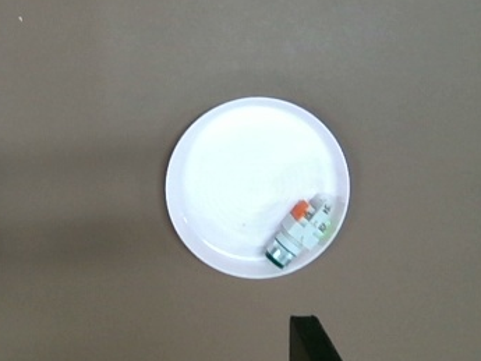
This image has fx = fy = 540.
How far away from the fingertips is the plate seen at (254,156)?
40.5 cm
